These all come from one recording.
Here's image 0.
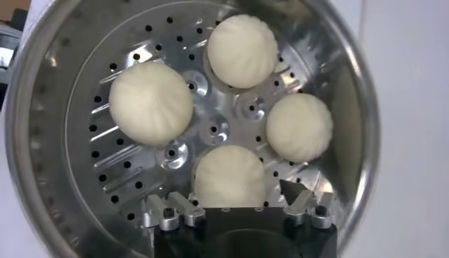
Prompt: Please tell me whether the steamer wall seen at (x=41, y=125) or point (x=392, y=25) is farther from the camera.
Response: point (x=392, y=25)

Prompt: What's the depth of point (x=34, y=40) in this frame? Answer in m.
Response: 0.150

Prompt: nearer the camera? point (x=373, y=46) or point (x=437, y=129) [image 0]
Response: point (x=437, y=129)

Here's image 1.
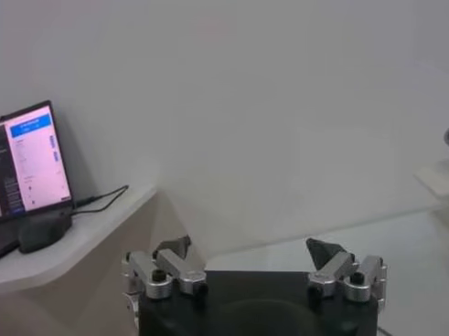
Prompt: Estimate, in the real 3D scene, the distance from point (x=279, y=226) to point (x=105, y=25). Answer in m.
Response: 0.563

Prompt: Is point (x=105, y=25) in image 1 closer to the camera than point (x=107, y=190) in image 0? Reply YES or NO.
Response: NO

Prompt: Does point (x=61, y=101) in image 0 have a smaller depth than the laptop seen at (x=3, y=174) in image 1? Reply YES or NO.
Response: YES

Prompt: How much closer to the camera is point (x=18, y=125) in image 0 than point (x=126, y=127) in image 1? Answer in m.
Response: 0.534

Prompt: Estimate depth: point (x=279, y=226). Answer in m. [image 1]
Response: 0.669

